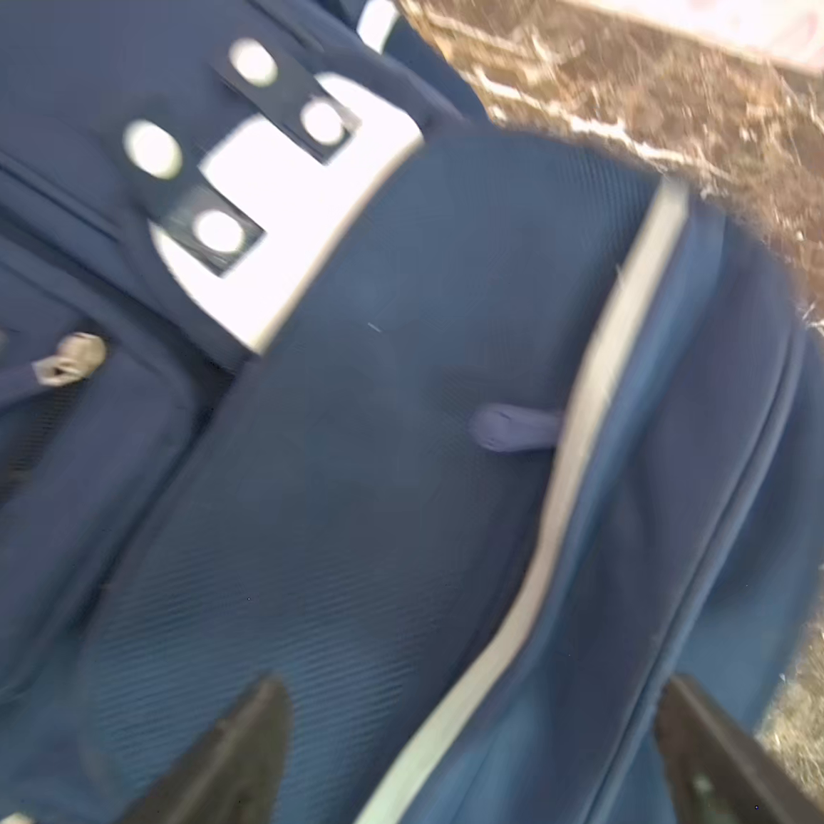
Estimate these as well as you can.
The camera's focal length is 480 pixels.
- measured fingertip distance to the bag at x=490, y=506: 8.3 centimetres.
